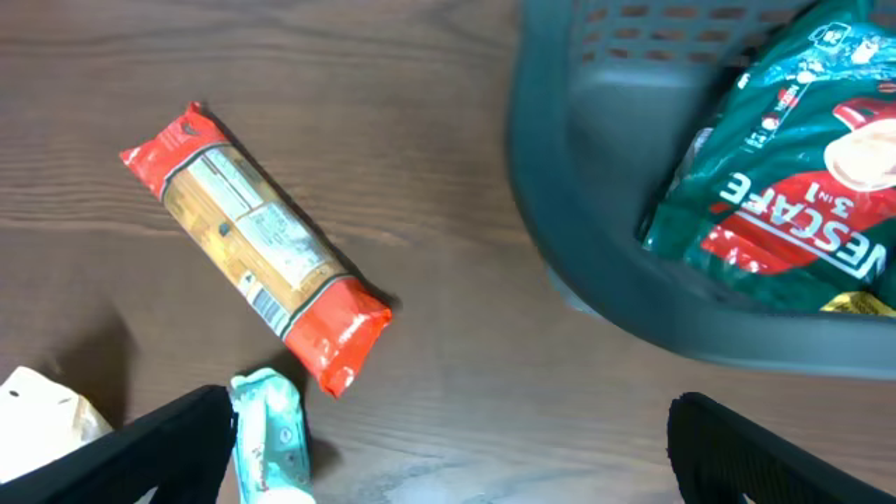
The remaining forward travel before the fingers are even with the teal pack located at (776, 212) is 23 cm.
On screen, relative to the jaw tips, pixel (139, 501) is lower.
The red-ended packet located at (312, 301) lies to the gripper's left.
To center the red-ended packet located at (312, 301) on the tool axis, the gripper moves 11 cm to the left and 13 cm down.
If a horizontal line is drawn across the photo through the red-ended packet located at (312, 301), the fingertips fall below it.
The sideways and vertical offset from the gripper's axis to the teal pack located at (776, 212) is 23 cm to the right and 4 cm down.
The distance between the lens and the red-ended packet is 37 cm.
